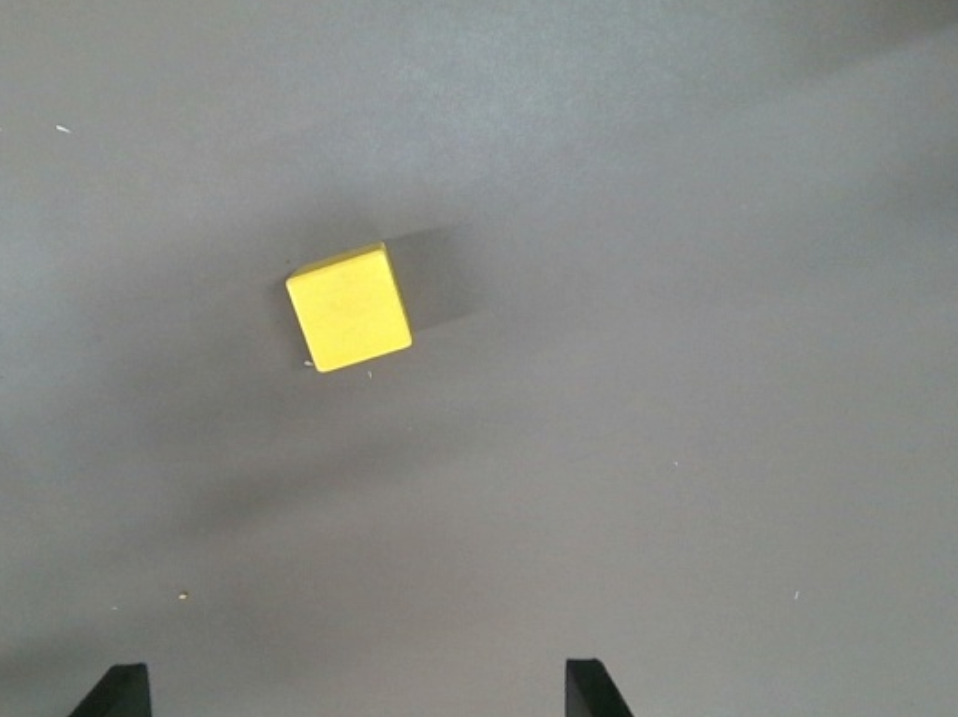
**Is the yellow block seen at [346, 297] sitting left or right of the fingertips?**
The answer is left.

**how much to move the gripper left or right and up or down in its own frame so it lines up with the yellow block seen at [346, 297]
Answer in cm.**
The gripper should go 1.6 cm left and 9.7 cm up.

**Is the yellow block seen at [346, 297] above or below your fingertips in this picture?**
The yellow block seen at [346, 297] appears above the fingertips in the picture.

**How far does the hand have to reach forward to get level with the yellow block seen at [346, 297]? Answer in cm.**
It's 19.2 cm.

